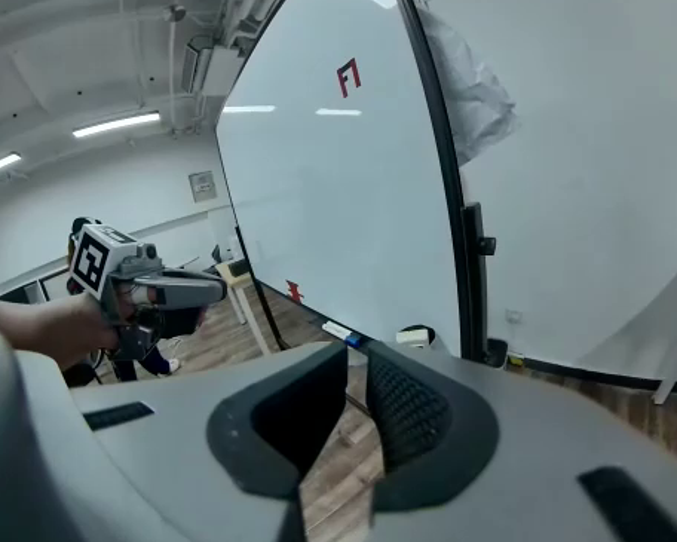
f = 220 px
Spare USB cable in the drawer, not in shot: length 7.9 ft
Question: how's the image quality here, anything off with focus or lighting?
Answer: The scene is adequately lit but the image is a bit soft, with strong wide-angle distortion and light reflections.

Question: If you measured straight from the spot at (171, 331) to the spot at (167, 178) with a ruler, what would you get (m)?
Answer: 4.747

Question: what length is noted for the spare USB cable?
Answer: 7.9 ft

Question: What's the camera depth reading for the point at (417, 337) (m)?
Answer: 0.368

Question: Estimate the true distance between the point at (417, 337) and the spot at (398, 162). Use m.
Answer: 0.290

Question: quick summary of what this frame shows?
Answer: A wide-angle gripper view of a room with a large whiteboard, a wood-look floor, and a hand at left holding a device with a black and white square marker.

